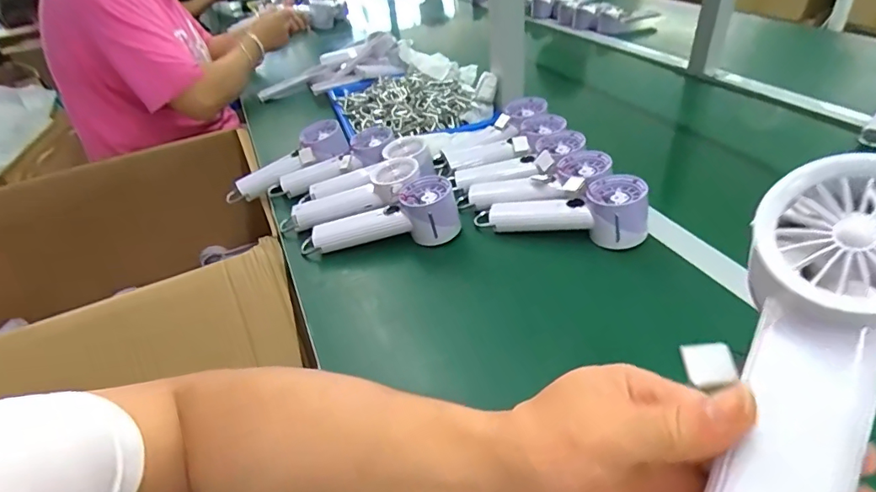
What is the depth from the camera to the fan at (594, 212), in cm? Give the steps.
Edge pixels: (474, 218), (647, 216)
Actual size parallel to the image plane: about 20.3 cm
Size in pixels = sqrt((647 - 474)^2 + (218 - 216)^2) = 173 px
Focal length: about 490 px
Depth = focal length * actual size / size in pixels = 490 * 20.3 / 173 = 57.5 cm
